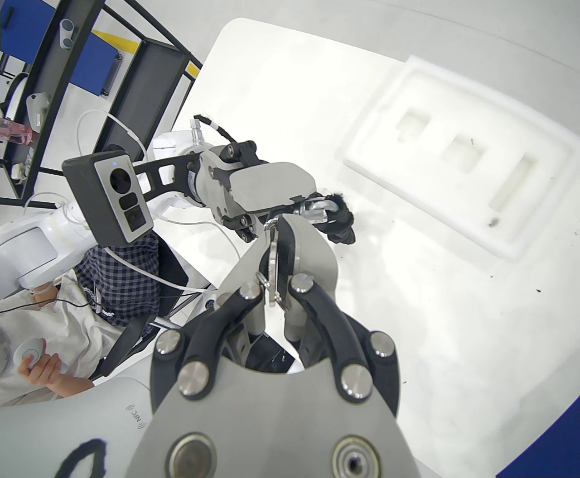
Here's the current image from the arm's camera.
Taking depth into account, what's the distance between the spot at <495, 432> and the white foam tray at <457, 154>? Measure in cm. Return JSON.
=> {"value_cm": 48.5}
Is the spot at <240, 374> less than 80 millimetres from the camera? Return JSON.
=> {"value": true}
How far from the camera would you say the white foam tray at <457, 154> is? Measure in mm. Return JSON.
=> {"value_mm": 330}
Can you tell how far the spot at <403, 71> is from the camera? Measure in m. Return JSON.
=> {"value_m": 0.352}
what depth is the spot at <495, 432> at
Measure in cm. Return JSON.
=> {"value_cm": 31.5}
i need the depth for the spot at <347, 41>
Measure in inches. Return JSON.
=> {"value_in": 39.7}
